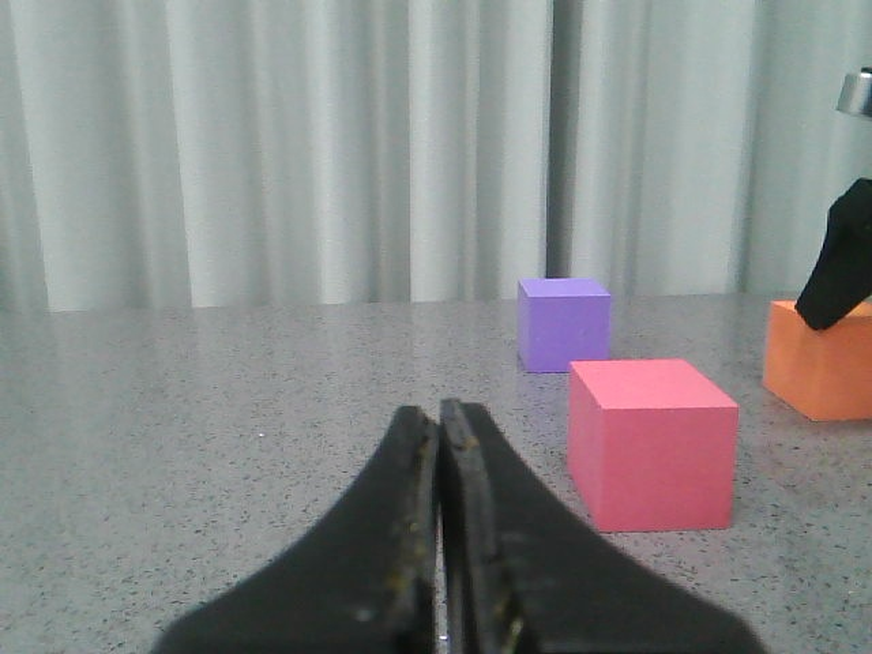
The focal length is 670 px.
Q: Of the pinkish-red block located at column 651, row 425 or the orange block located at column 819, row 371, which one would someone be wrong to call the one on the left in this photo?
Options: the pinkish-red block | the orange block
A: the orange block
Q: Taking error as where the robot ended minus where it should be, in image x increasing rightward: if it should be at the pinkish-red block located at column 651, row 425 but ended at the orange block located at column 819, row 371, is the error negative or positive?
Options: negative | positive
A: positive
